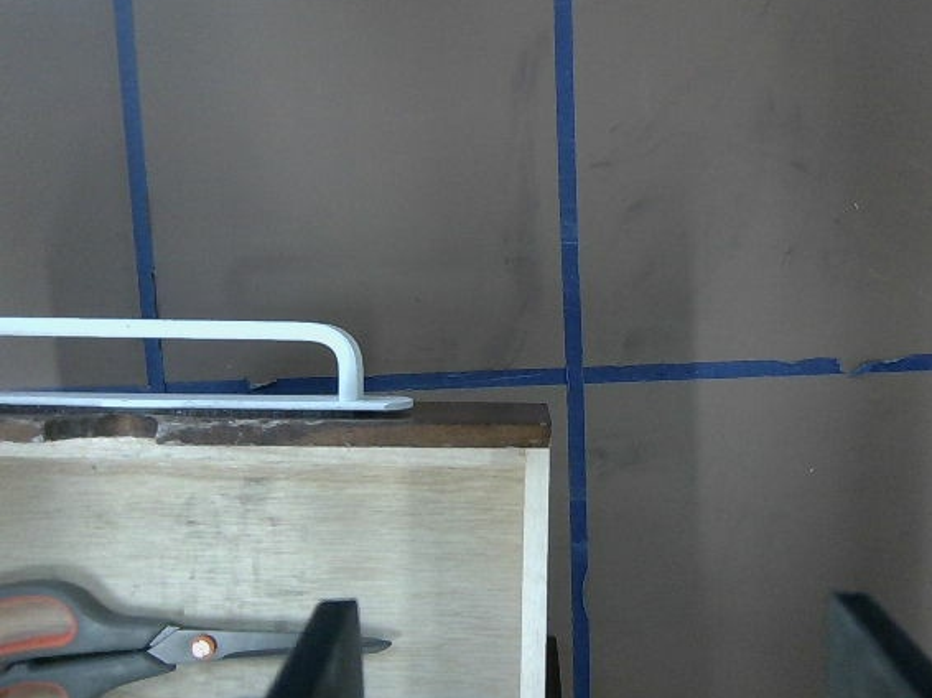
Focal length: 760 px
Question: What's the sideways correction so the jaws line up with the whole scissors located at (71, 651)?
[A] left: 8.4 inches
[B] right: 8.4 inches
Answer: [A] left: 8.4 inches

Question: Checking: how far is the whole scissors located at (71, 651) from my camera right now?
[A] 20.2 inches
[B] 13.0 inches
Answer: [B] 13.0 inches

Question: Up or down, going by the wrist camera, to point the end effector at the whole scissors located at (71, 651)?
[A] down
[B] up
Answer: [A] down

